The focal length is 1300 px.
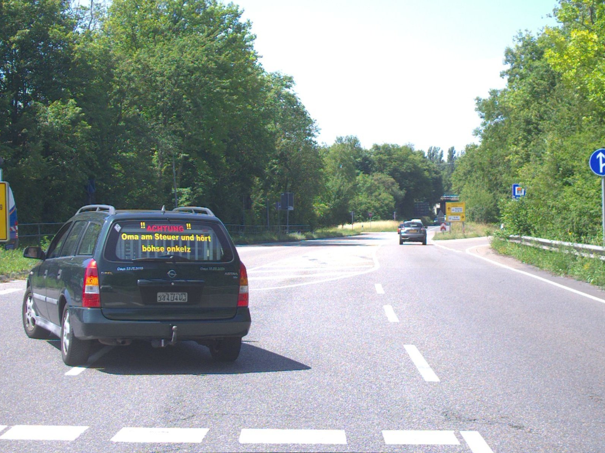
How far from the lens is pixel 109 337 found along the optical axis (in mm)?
11126

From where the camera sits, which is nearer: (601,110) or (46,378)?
(46,378)

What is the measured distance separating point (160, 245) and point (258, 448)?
381 cm

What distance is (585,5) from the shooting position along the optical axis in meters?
41.3

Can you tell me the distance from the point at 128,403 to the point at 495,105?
58.5 meters

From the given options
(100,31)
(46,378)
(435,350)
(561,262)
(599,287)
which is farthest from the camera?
(100,31)

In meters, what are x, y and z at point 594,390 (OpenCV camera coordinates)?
(2.43, 1.36, 10.82)

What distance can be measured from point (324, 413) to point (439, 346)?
15.5 feet

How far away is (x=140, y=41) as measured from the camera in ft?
249

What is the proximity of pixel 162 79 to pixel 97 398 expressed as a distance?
6913cm

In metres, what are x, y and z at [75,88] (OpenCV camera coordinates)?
(-10.77, -6.53, 61.35)

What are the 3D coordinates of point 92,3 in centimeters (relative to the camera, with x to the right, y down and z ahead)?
(-1136, -1201, 6996)

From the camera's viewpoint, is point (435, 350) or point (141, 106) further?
point (141, 106)

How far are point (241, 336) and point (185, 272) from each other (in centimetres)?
75

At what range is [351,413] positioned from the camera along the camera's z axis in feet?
31.2

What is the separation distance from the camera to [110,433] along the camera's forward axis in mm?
8603

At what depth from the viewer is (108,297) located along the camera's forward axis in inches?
442

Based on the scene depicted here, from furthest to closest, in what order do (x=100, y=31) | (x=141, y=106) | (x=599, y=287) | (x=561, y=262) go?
1. (x=141, y=106)
2. (x=100, y=31)
3. (x=561, y=262)
4. (x=599, y=287)

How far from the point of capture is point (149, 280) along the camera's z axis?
1125 cm

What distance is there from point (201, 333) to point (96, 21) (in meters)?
58.7

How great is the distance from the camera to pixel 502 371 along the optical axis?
12.0m

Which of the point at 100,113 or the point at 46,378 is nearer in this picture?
the point at 46,378

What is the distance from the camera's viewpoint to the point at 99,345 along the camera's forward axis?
38.2ft
